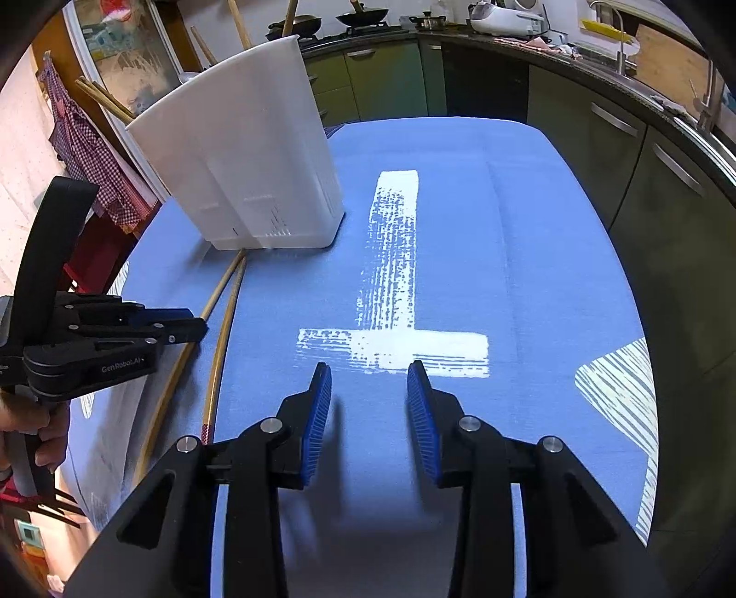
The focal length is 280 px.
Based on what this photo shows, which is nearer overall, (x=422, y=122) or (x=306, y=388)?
(x=306, y=388)

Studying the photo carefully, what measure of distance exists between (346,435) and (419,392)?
0.062 m

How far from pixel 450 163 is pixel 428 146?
0.049 metres

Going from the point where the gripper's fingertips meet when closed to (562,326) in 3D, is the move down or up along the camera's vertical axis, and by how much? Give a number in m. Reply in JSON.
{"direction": "up", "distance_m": 0.022}

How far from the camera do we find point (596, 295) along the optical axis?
15.0 cm

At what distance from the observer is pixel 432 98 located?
47.54 inches

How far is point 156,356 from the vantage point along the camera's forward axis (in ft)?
0.415

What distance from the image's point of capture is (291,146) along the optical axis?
0.476 ft

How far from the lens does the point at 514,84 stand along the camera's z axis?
0.570 meters

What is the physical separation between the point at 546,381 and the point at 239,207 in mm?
237

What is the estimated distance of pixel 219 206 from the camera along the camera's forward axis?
19.3cm

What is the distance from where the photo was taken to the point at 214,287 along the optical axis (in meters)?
0.226

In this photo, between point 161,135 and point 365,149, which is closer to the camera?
point 161,135

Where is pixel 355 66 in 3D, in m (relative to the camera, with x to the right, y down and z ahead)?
(-0.052, -1.206, 1.067)

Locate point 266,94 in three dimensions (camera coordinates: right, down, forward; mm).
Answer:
(-52, -110, 113)

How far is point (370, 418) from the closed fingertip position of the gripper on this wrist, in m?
0.030

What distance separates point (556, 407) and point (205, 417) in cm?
21.6

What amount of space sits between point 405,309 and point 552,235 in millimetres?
136

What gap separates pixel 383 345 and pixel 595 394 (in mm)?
136

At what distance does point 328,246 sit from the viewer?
221 mm

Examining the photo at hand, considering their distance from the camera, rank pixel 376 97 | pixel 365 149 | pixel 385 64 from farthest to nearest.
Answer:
1. pixel 376 97
2. pixel 385 64
3. pixel 365 149

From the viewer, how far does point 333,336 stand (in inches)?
6.96

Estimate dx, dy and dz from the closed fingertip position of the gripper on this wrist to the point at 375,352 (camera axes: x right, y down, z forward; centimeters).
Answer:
(0.5, -0.8, 3.6)

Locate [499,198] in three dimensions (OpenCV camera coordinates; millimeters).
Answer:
(118, -93, 217)

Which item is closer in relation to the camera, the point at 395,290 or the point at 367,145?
the point at 395,290

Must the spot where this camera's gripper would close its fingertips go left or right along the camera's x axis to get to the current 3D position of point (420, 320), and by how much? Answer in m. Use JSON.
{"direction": "right", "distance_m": 0.032}

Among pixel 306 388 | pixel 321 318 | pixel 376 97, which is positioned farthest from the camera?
pixel 376 97
